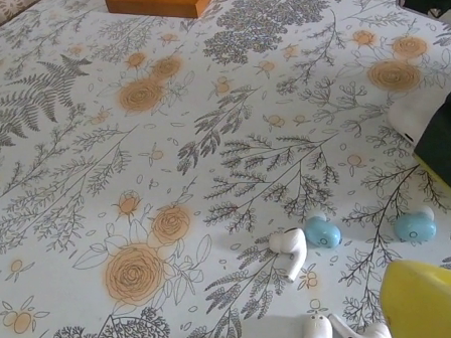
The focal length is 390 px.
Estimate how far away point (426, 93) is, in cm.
30.3
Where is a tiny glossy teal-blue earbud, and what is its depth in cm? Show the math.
Position in the image: (324, 234)
Edge pixels: (310, 243), (330, 223)
Size in pixels = √((330 - 310)² + (243 - 223)²) = 28 px
Real size ≈ 1.7 cm
Depth = focal length × real size / size in pixels = 390 × 1.7 / 28 = 23.7 cm
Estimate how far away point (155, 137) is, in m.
0.33
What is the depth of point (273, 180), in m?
0.28
